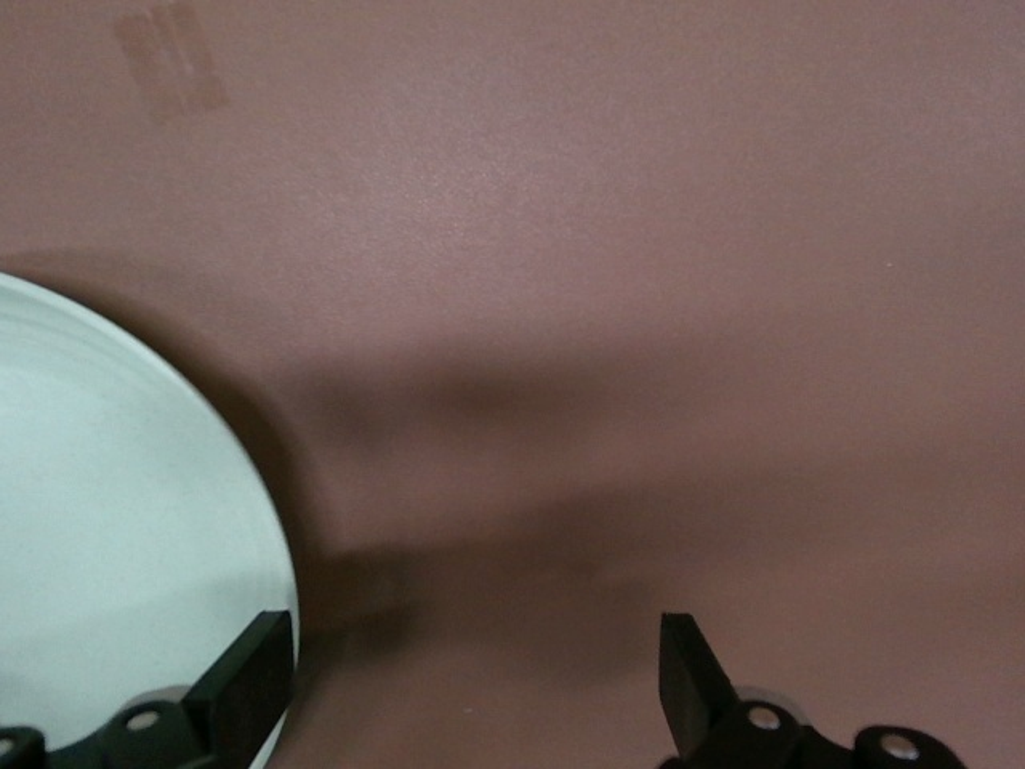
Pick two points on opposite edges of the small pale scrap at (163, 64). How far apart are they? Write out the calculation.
Real size ≈ 2.2 cm
Edges: (132, 76), (207, 48)
Size in the image = √((207 − 132)² + (76 − 48)²) = 80 px
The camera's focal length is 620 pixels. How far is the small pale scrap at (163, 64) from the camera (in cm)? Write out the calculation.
Distance = focal length × real size ÷ size in the image = 620 × 2.2 ÷ 80 = 17.1 cm
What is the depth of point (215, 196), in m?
0.18
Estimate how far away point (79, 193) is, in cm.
17.5
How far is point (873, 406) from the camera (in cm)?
20.2
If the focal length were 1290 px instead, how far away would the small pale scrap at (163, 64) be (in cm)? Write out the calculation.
Distance = focal length × real size ÷ size in the image = 1290 × 2.2 ÷ 80 = 35.5 cm
